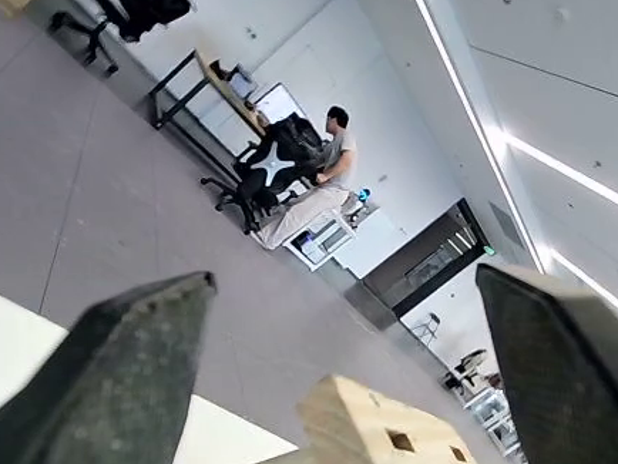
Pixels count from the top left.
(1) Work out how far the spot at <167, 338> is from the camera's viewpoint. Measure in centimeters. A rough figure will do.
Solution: 8 cm.
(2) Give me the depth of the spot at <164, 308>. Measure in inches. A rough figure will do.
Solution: 3 in.
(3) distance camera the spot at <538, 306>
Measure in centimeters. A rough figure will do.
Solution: 7 cm.
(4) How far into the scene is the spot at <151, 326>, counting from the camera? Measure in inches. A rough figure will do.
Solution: 3 in.
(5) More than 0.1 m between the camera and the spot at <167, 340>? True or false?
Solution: False.
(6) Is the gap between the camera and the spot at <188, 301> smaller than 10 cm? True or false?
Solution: True.
